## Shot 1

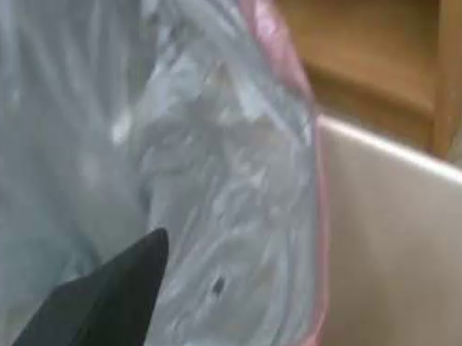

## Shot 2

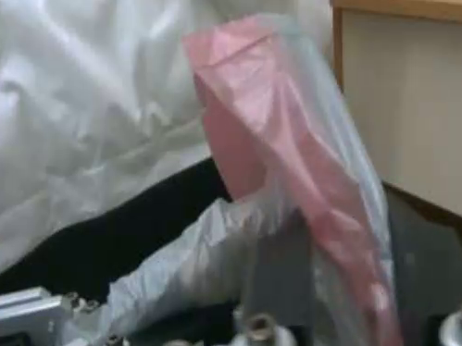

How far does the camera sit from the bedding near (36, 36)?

approximately 0.404 m

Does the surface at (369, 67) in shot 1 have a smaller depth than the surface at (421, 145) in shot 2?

nope

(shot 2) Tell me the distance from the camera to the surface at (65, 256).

approximately 0.472 m

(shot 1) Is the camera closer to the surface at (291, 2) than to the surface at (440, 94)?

nope

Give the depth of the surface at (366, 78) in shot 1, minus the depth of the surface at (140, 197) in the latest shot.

0.074 m

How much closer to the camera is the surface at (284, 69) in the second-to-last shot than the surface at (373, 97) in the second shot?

0.240 m

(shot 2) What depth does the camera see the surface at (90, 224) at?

approximately 0.471 m

